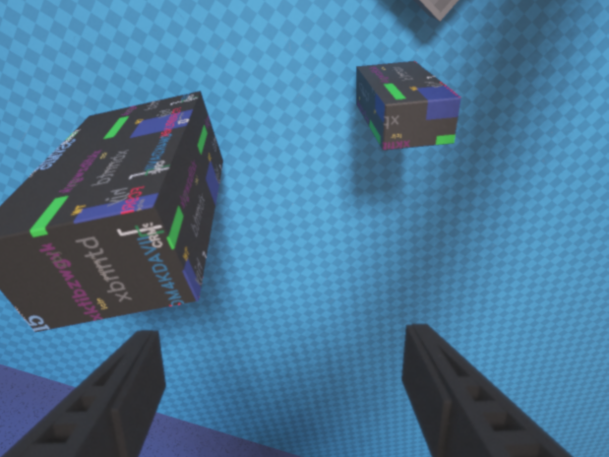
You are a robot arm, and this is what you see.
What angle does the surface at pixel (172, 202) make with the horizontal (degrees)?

90

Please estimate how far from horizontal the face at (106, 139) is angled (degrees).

90

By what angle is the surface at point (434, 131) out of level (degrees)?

0

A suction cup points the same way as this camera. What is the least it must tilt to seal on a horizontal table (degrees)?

35

